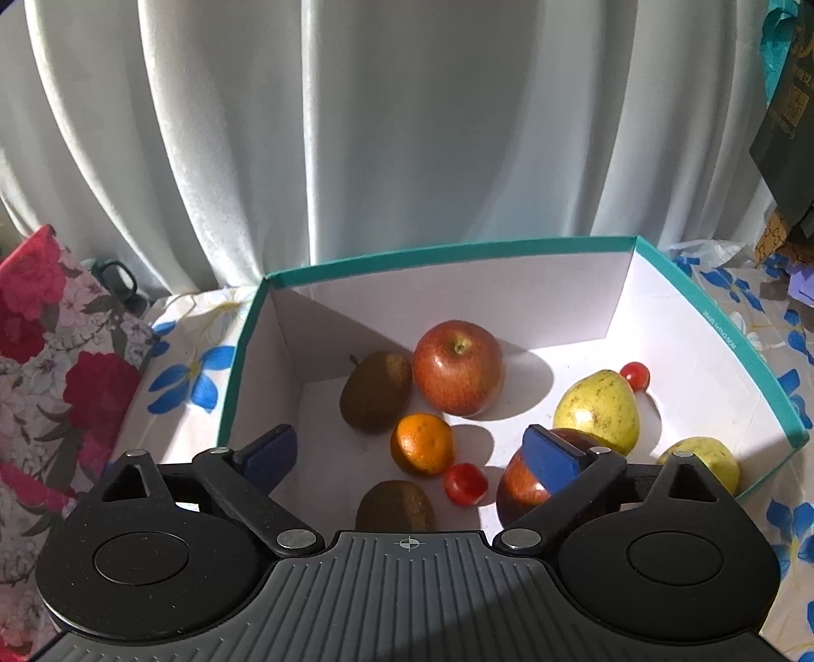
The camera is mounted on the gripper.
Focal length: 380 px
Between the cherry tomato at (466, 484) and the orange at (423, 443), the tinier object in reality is the cherry tomato.
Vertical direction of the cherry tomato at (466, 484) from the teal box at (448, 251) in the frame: down
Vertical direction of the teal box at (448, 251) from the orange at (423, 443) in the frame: up
